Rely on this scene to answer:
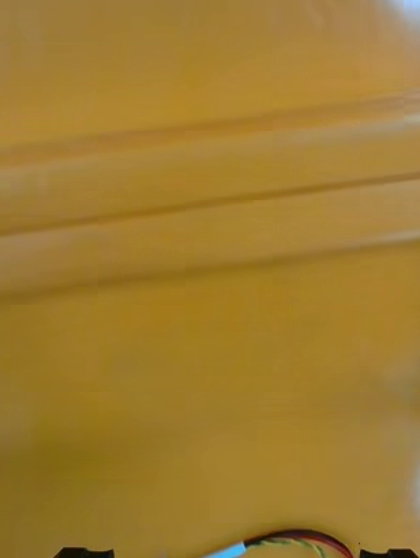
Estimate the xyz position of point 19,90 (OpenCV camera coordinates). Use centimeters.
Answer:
(-6.2, -6.2, 18.2)

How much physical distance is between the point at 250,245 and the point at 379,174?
0.04 meters

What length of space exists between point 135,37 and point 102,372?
0.12 metres

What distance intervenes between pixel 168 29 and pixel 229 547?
203 mm

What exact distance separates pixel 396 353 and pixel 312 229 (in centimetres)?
9.9

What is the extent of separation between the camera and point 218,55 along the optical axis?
0.588 ft

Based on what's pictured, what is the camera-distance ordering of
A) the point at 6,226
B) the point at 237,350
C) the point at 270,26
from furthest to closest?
the point at 237,350, the point at 270,26, the point at 6,226

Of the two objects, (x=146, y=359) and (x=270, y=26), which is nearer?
(x=270, y=26)

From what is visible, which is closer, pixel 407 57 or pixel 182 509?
pixel 407 57

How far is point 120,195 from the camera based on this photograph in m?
0.13

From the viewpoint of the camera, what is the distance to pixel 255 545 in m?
0.23

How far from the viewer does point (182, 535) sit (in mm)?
225

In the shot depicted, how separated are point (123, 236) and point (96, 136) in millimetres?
70

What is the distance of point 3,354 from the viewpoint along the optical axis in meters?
0.20

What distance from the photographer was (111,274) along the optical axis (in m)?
0.13

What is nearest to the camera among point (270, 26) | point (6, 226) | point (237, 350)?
point (6, 226)

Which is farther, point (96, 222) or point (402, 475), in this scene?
point (402, 475)

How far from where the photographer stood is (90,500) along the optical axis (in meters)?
0.22

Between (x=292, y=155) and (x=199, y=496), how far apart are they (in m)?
0.15

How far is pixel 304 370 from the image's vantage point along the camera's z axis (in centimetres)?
20.7

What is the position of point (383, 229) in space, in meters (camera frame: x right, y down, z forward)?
(0.043, -0.012, 0.130)

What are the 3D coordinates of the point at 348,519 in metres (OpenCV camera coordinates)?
(0.060, 0.104, 0.224)

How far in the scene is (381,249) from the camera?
0.20 metres
